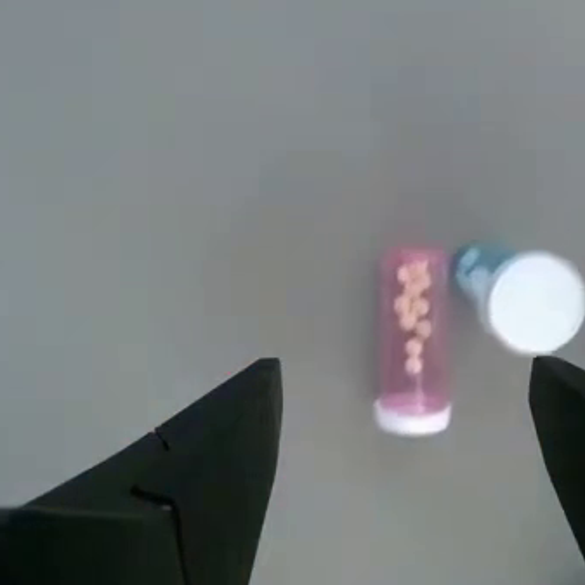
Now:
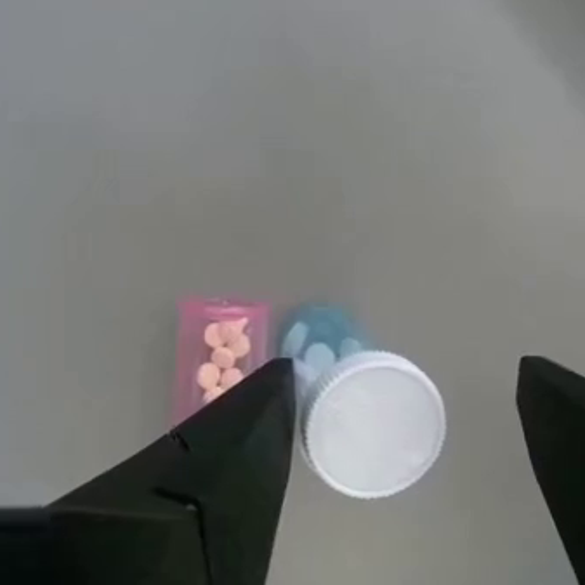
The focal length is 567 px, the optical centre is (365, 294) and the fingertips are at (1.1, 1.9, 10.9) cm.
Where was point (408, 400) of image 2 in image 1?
[558, 278]
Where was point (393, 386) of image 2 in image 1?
[546, 269]
